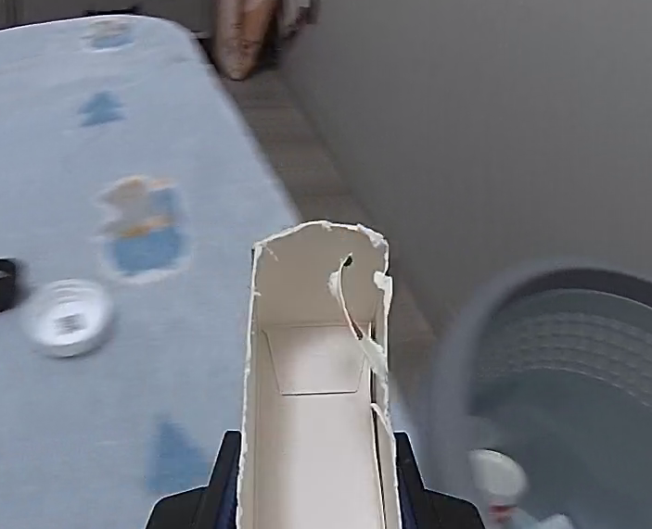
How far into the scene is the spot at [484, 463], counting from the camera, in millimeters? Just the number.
405
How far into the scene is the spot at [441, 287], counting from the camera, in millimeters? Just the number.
885
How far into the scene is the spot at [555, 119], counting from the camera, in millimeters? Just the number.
611
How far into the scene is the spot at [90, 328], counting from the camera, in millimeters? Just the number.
257
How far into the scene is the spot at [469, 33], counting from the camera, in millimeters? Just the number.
733
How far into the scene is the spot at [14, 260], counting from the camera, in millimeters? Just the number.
256
